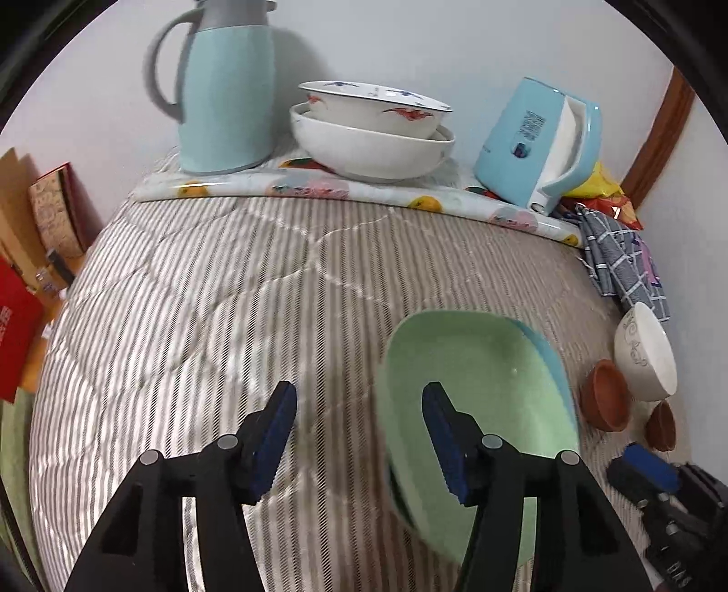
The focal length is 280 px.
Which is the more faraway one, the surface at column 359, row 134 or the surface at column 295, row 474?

The more distant is the surface at column 359, row 134.

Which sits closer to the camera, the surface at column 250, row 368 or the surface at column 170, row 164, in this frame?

Going with the surface at column 250, row 368.

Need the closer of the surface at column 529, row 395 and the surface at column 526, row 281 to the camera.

the surface at column 529, row 395

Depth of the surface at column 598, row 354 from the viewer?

That's 22.6 cm.

